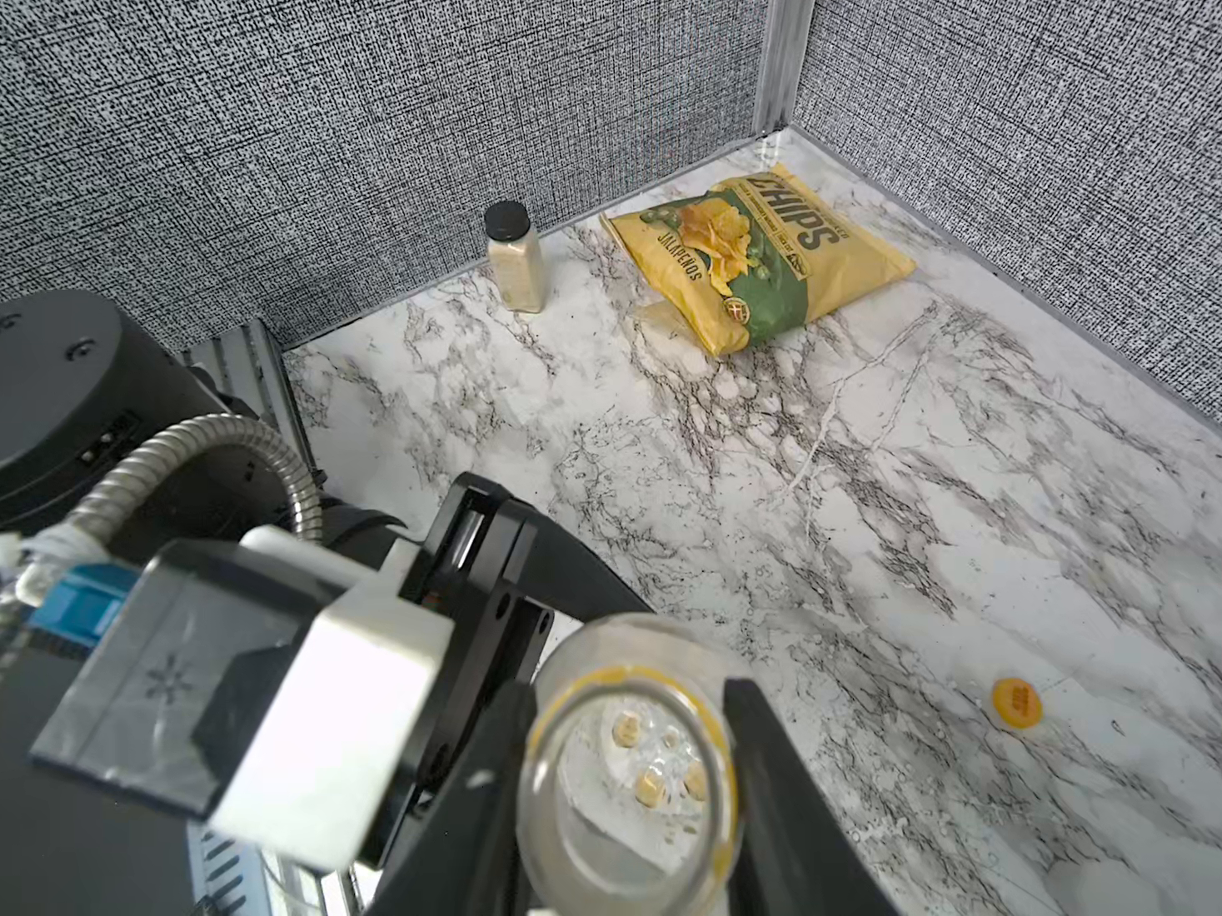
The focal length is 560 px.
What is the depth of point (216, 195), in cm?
53.1
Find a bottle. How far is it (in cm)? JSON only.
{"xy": [514, 241], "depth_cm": 54.3}
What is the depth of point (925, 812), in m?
0.360
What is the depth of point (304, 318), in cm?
65.4
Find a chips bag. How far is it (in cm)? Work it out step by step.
Position in the image: (747, 255)
Edge pixels: (735, 177), (788, 329)
Size in the image = sqrt((788 - 735)^2 + (329 - 177)^2) = 161 px
Actual size ≈ 16.4 cm
Distance = focal length * actual size / size in the image = 560 * 16.4 / 161 = 57.0 cm
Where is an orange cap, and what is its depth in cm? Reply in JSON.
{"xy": [1014, 699], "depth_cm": 39.2}
